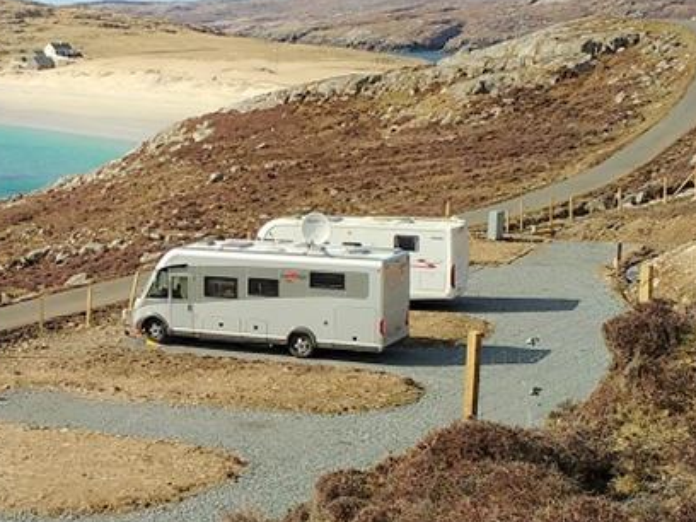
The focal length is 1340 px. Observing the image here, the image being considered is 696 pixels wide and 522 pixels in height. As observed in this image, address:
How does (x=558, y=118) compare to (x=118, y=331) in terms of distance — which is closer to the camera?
(x=118, y=331)

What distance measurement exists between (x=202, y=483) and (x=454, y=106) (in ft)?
143

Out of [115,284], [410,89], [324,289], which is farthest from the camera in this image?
[410,89]

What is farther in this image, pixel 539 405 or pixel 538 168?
pixel 538 168

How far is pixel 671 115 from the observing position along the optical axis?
55.1m

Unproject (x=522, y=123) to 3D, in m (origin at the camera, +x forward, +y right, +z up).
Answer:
(57.63, 7.09, 5.68)

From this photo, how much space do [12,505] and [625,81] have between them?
46885 millimetres

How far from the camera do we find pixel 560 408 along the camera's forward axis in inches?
659

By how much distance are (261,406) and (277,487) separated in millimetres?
4373

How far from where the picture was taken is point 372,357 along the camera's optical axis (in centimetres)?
2687

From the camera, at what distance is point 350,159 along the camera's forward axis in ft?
180

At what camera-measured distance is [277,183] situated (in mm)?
51477

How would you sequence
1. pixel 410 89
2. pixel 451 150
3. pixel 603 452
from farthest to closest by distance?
pixel 410 89, pixel 451 150, pixel 603 452

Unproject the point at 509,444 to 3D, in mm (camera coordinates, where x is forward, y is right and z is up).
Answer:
(12576, 1439, -1680)

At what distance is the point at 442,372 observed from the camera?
2594 centimetres

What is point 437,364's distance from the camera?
87.2ft

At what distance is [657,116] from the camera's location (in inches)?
2171

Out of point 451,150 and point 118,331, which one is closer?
point 118,331

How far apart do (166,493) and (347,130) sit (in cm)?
4234

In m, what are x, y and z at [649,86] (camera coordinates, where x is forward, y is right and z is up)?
(59.58, 12.50, 7.37)

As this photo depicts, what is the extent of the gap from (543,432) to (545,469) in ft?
6.90

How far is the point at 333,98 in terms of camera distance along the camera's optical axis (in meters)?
65.9

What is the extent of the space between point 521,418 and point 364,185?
27.9m
